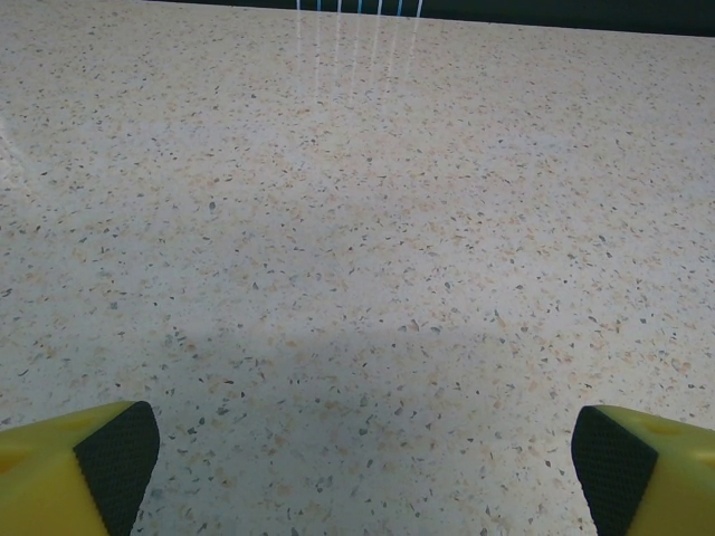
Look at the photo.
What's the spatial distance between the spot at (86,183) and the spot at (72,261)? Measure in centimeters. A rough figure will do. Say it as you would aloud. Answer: Five centimetres
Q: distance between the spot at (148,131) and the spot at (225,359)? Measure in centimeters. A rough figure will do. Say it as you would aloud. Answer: Sixteen centimetres
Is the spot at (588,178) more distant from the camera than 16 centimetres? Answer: Yes
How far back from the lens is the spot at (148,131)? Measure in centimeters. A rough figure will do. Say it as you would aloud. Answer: Twenty-six centimetres
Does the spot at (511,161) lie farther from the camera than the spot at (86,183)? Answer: Yes
